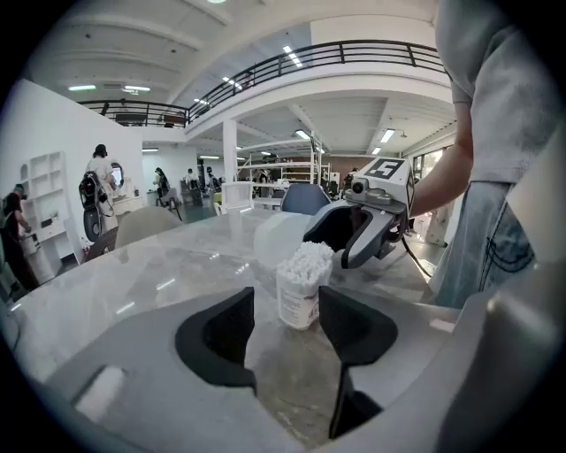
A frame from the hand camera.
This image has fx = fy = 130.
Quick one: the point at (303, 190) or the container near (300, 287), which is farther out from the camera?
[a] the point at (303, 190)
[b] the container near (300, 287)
a

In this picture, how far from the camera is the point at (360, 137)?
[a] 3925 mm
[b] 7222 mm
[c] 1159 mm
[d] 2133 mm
a

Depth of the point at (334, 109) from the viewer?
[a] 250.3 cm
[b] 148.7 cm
a

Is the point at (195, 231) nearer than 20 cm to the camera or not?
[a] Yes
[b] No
b

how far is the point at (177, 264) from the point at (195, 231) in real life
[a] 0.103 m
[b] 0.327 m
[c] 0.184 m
c

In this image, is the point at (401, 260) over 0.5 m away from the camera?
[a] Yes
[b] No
b

